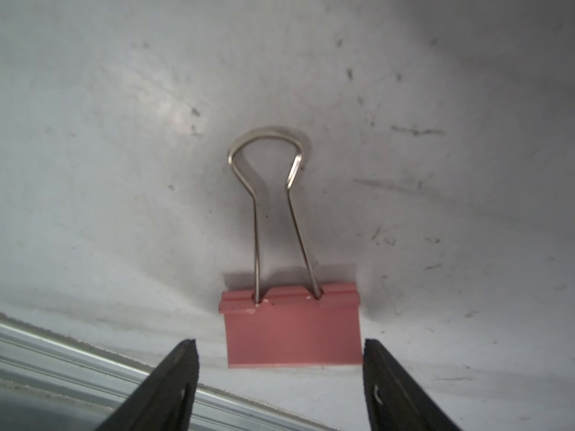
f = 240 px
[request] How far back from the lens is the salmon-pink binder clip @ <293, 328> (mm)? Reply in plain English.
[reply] The salmon-pink binder clip @ <293, 328> sits 91 millimeters from the camera.
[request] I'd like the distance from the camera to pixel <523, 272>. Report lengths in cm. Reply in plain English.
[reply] Pixel <523, 272> has a depth from the camera of 8.4 centimeters.
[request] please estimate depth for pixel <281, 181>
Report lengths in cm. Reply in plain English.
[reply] In camera coordinates, pixel <281, 181> has a depth of 6.8 centimeters.
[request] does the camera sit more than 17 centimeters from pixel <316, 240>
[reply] no
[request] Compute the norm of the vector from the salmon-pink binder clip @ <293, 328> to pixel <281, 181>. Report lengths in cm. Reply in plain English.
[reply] The real-world distance between the salmon-pink binder clip @ <293, 328> and pixel <281, 181> is approximately 5.4 centimeters.
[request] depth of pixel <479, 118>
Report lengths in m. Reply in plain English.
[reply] The depth of pixel <479, 118> is 0.058 meters.
